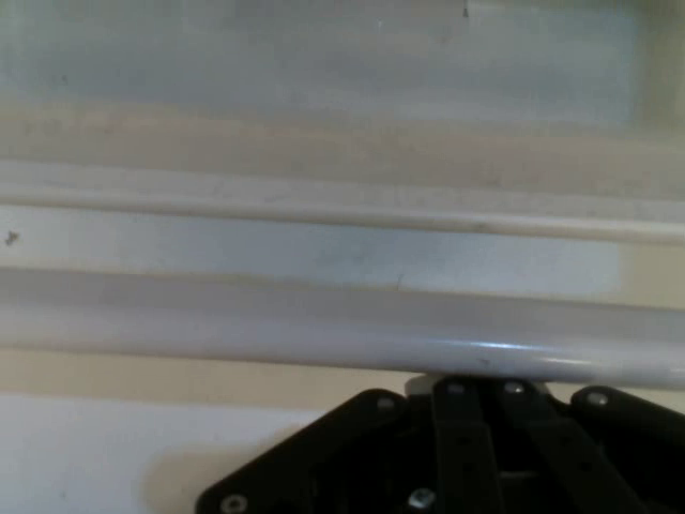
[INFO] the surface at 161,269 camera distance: 12.2 in
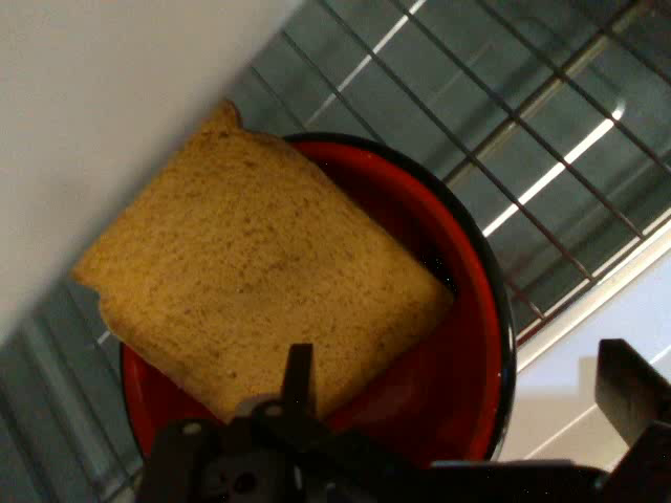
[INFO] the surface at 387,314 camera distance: 9.4 in
